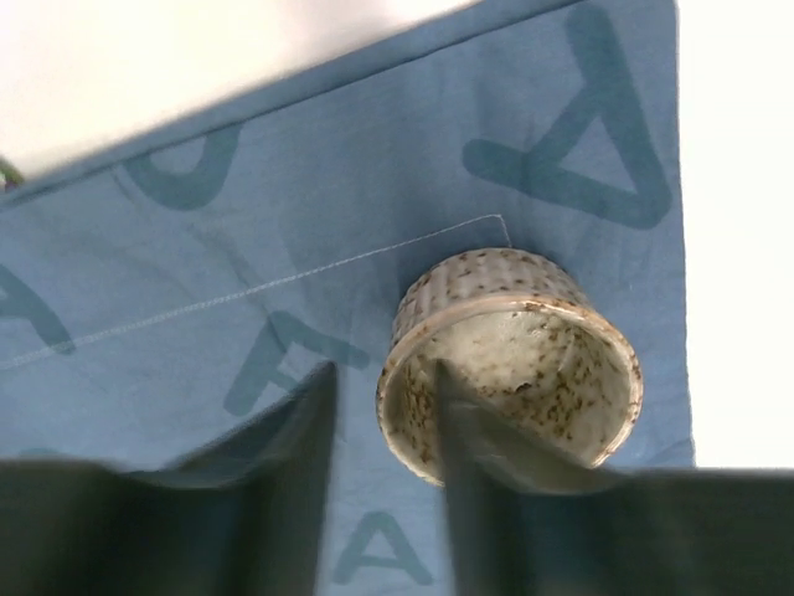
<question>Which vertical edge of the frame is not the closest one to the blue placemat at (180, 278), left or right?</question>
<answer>Right</answer>
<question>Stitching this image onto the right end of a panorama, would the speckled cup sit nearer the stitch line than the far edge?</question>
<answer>No</answer>
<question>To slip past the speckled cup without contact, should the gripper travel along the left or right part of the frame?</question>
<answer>Left</answer>
